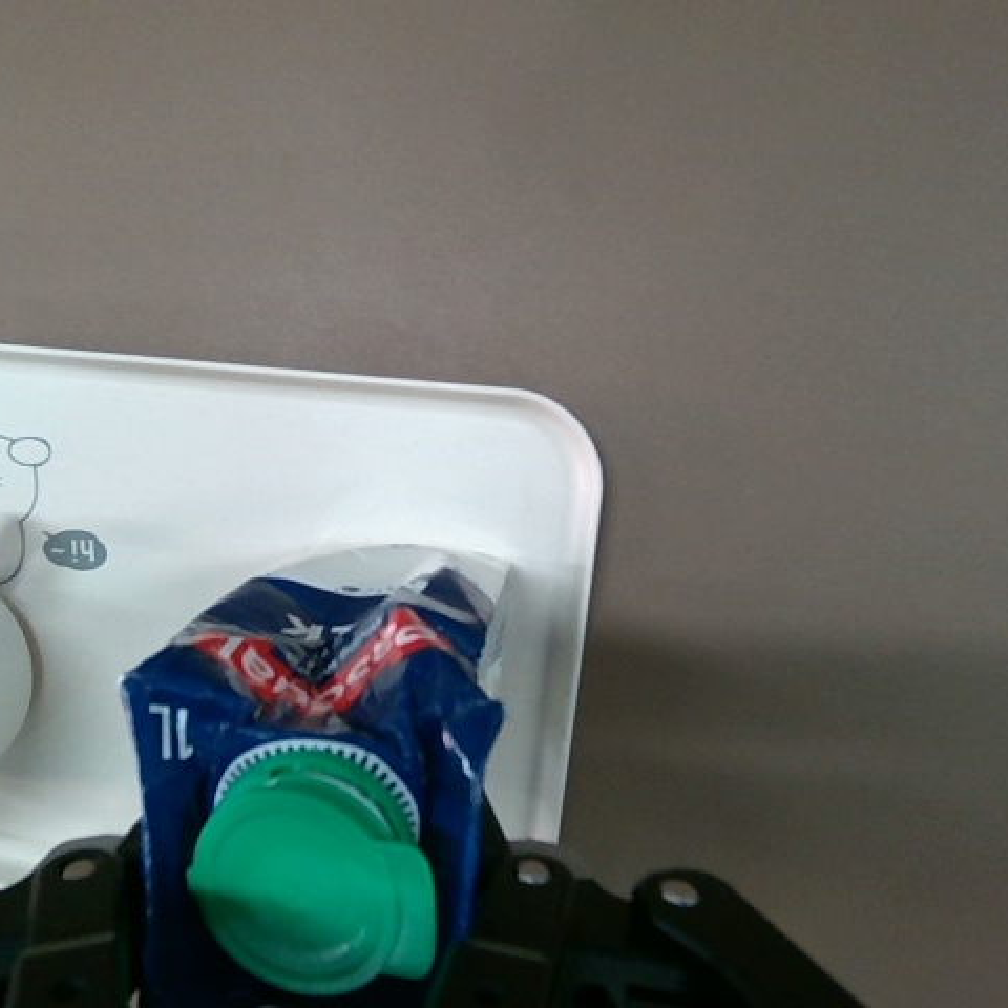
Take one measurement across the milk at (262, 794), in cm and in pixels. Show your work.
Real size ≈ 4.6 cm
Edge pixels: (143, 801), (481, 782)
Size in pixels = √((481 - 143)² + (801 - 782)²) = 339 px
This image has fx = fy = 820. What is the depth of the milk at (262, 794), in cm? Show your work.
Depth = focal length × real size / size in pixels = 820 × 4.6 / 339 = 11.1 cm
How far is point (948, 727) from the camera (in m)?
0.276
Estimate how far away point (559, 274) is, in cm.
29.3
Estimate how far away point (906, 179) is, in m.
0.272
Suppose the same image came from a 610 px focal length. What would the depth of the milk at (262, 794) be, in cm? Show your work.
Depth = focal length × real size / size in pixels = 610 × 4.6 / 339 = 8.3 cm
